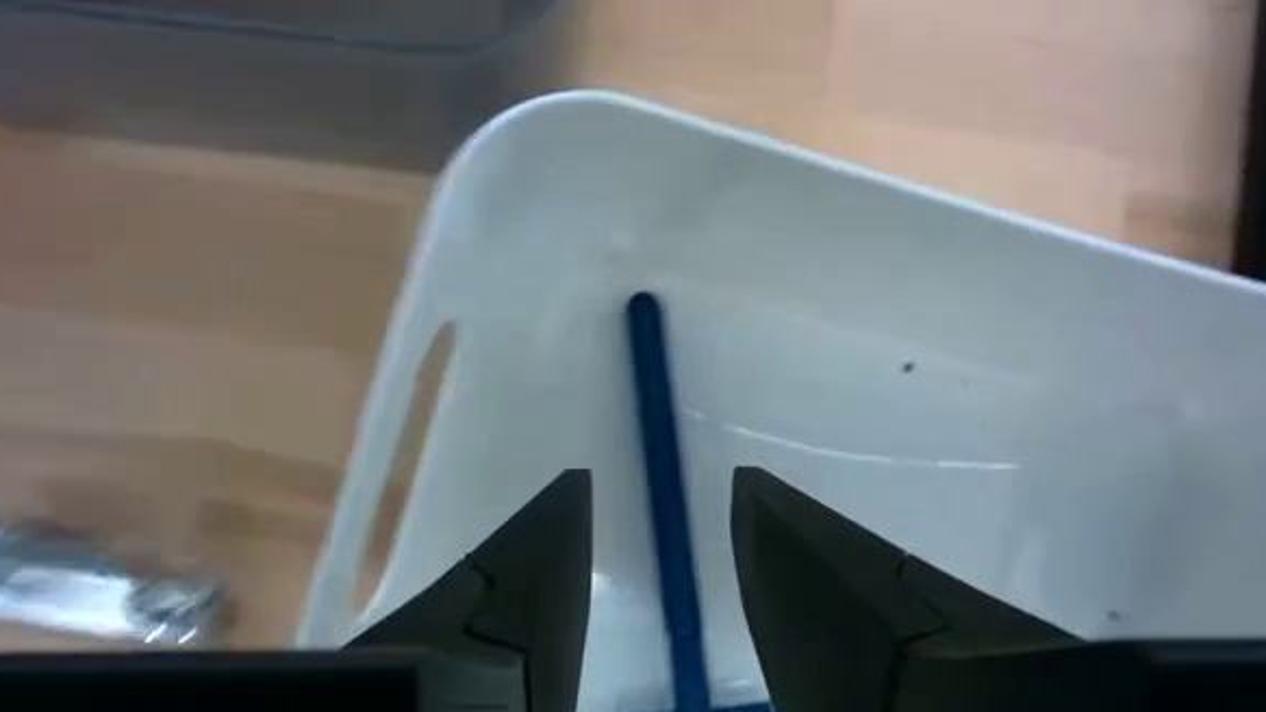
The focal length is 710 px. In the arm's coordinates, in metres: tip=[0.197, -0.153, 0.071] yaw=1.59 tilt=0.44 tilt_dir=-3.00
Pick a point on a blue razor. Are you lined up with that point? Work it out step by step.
Blue razor: at (656, 511)
Going straight down, the gripper lands at: (668, 484)
Gap right in the picture ≈ -0.003 m
Gap up in the picture ≈ -0.008 m
Picture right, in the arm's axes = (cos(yaw), sin(yaw)) = (cos(1.59), sin(1.59)) = (-0.019, 1.000)
Picture up, in the arm's axes = (-sin(yaw), cos(yaw)) = (-1.000, -0.019)
Move = gap right × picture right + gap up × picture up = -0.003 × (-0.019, 1.000) + (-0.008) × (-1.000, -0.019) = (0.008, -0.003) m
Goal = tip + move = (0.197, -0.153) + (0.008, -0.003) = (0.205, -0.156) m
Length of the move = √(0.008² + (-0.003)²) = 0.009 m
Lined up (within 0.02 m)? 0.009 < 0.02, so yes
